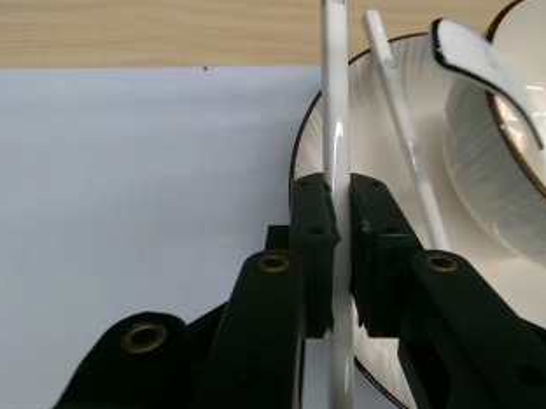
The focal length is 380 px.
* **glossy white chopstick pixel:** (335, 119)
* **range to the spot at (30, 313):** 140 mm.
* **the spot at (51, 331) distance from the ribbed saucer near (499, 266):** 185 mm.
